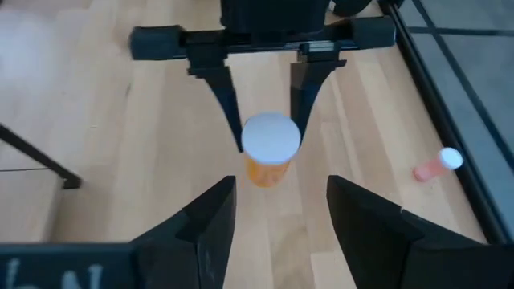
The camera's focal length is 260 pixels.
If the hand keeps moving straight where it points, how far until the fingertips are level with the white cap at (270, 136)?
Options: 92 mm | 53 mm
92 mm
